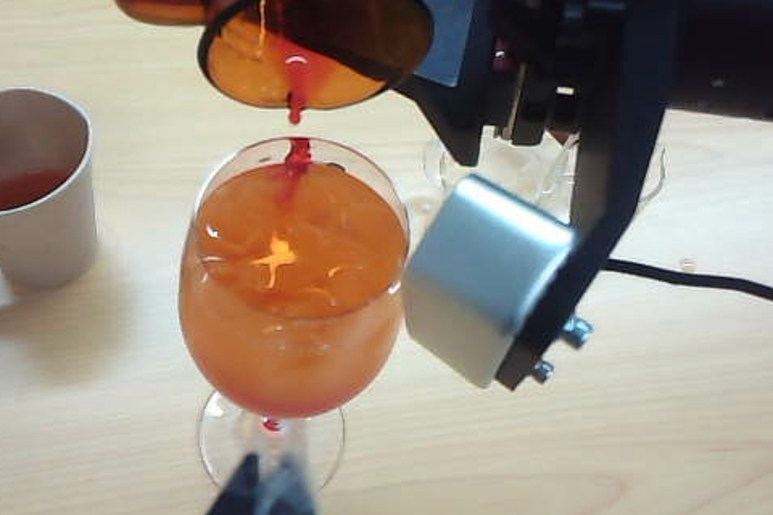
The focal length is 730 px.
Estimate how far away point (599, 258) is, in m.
0.13
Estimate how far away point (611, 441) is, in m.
0.39
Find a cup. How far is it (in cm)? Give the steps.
Position in the image: (18, 189)
Edge pixels: (5, 91), (14, 282)
Size in pixels = √((14 − 5)² + (282 − 91)²) = 191 px
Real size ≈ 10.4 cm
Depth = focal length × real size ÷ size in pixels = 730 × 10.4 ÷ 191 = 39.7 cm
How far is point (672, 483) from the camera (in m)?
0.39
